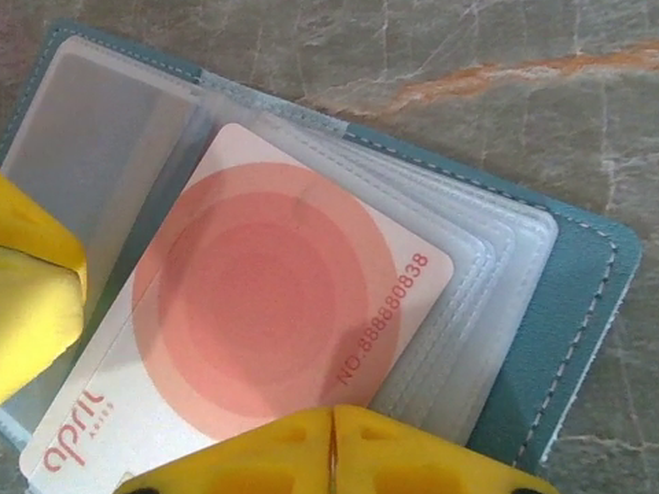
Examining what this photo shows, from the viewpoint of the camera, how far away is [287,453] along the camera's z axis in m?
0.074

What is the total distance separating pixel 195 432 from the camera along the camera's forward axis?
0.104 m

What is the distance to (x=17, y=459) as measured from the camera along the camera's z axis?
138 mm

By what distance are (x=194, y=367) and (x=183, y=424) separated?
0.011m

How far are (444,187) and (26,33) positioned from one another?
0.475 feet

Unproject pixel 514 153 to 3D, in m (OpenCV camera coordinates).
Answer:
(0.035, -0.018, 0.100)

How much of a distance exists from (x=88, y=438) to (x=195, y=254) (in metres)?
0.044

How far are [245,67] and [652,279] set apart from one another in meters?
0.098

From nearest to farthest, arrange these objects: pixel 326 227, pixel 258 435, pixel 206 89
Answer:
pixel 258 435, pixel 326 227, pixel 206 89

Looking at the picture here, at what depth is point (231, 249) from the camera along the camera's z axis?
0.105 m

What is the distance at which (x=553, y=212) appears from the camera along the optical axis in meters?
0.095

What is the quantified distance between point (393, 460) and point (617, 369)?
0.141ft

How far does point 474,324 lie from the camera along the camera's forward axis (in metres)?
0.093

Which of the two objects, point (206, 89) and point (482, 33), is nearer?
point (482, 33)

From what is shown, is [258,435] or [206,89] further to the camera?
[206,89]

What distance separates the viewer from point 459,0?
110 millimetres

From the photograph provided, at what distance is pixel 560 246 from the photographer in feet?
0.302

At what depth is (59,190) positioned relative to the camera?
0.474 ft

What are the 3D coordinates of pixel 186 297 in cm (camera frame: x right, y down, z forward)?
(-2.9, 1.0, 10.7)

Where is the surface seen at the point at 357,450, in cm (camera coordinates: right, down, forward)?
(0.4, 2.8, 7.4)

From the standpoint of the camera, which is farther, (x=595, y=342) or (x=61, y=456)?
(x=61, y=456)

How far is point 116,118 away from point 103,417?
0.076 meters

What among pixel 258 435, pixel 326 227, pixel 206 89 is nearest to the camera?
pixel 258 435
